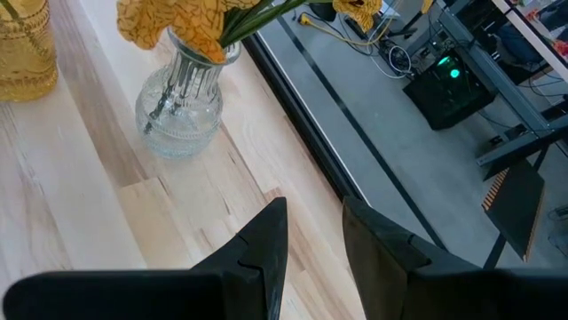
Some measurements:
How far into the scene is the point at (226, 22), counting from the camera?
around 17.7 cm
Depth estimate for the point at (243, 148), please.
around 33.6 cm
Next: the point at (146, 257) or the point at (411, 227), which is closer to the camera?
the point at (146, 257)
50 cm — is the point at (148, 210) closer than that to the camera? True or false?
true
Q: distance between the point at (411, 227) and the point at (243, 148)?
around 164.0 cm
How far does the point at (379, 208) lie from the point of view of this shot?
around 166.6 cm
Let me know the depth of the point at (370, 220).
around 8.2 cm
